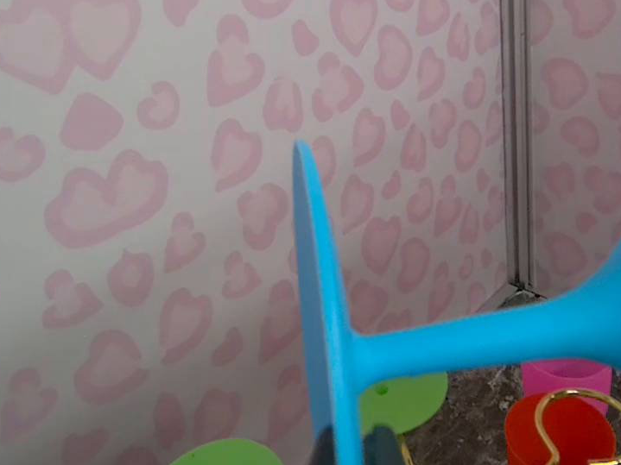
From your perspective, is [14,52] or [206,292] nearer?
[14,52]

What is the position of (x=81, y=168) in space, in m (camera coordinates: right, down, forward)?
(-0.180, -0.051, 0.473)

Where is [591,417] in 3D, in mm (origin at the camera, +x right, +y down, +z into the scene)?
(232, 139, 492)

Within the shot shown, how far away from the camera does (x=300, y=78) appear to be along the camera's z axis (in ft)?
1.941

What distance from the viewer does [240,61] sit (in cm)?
54.2

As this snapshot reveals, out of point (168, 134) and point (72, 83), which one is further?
point (168, 134)

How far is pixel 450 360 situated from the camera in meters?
0.105

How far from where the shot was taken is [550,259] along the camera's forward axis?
3.078ft

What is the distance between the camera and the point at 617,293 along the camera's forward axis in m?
0.100

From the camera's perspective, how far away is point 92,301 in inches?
20.01

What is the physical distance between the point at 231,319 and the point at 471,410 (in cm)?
33.0

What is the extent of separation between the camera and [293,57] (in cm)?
58.0

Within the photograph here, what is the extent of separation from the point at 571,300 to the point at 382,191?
61.4cm

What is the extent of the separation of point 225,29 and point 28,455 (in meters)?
0.363

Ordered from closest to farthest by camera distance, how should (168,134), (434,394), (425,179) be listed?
(434,394) < (168,134) < (425,179)

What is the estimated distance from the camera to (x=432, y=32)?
704mm

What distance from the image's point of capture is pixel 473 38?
76.2 cm

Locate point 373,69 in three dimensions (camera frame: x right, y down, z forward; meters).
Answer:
(0.073, -0.179, 0.654)

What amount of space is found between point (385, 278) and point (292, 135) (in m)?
0.241

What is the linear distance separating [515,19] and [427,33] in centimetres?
17.6

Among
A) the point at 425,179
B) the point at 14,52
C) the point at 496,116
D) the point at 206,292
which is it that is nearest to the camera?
the point at 14,52

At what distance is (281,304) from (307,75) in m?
0.231

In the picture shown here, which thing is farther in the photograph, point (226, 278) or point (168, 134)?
point (226, 278)
